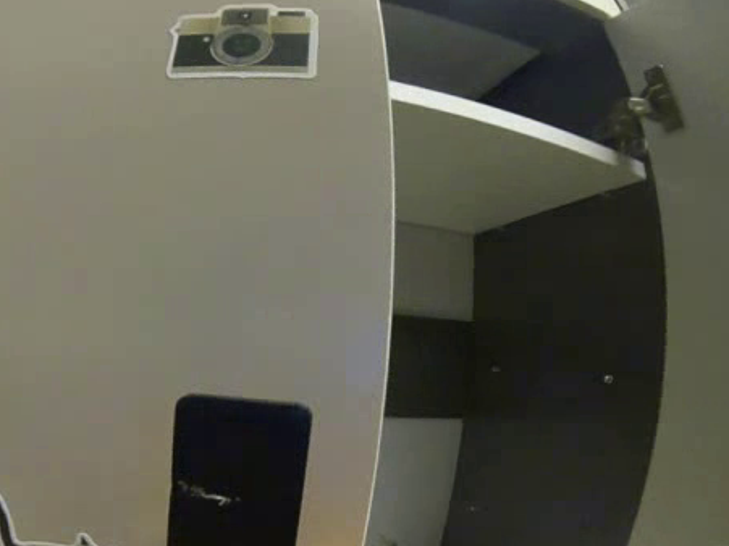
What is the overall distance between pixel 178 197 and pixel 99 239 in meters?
0.03

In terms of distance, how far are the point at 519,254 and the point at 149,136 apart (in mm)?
405

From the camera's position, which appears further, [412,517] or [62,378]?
[412,517]

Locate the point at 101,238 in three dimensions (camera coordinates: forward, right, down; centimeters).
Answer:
(16.0, -8.8, -1.6)

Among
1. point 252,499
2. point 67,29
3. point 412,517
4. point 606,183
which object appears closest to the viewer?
point 252,499

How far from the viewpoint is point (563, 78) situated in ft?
1.40

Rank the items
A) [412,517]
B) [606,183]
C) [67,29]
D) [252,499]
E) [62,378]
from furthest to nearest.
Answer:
[412,517] → [606,183] → [67,29] → [62,378] → [252,499]

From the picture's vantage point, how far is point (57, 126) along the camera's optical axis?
0.17m

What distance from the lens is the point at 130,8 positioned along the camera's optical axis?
186 millimetres

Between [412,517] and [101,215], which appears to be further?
[412,517]

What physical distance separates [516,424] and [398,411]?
12.6 centimetres

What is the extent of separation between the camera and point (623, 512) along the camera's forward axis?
0.31 metres

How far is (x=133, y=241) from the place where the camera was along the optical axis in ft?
0.53

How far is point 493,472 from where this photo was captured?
18.89 inches

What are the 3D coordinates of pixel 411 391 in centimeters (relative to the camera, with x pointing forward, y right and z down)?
(52.7, 5.2, 13.7)

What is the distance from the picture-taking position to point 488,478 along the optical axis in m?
0.48

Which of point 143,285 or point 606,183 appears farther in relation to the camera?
point 606,183

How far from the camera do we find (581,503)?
355 millimetres

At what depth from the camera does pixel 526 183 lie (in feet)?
1.33

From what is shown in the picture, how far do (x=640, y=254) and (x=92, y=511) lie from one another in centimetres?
38.1

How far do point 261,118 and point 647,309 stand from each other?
300 millimetres

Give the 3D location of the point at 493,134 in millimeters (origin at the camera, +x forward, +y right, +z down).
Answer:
(324, 88, -103)
